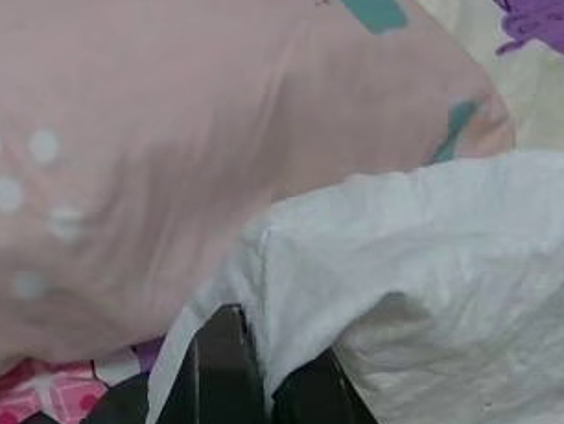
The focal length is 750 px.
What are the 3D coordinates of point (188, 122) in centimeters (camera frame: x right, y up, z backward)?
(-3.9, 3.6, -30.5)

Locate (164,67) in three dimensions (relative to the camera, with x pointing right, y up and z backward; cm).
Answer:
(-4.8, 5.9, -30.4)

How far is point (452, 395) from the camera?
0.114 m

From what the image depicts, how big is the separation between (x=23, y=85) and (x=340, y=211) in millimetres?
207

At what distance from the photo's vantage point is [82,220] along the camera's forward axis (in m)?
0.279

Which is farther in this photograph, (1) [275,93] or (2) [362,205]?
(1) [275,93]

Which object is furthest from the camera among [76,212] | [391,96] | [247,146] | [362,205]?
[391,96]

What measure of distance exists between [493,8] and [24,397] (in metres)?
0.432

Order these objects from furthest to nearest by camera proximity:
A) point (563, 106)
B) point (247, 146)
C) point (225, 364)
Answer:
point (563, 106) → point (247, 146) → point (225, 364)

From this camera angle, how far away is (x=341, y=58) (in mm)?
352

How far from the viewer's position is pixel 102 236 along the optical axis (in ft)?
0.936

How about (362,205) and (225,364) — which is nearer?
(225,364)

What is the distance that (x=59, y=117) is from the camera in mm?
280

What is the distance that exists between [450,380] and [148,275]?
21.0cm

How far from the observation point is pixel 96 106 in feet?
0.942

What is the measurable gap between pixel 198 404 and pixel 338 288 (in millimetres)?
25

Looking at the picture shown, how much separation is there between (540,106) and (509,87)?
0.91 inches

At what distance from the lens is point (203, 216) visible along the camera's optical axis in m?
0.318

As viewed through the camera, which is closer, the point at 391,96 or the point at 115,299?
the point at 115,299

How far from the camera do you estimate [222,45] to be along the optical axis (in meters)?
0.320

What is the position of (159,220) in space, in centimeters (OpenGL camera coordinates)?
(-5.1, -0.4, -30.3)

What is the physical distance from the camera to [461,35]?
0.543 meters
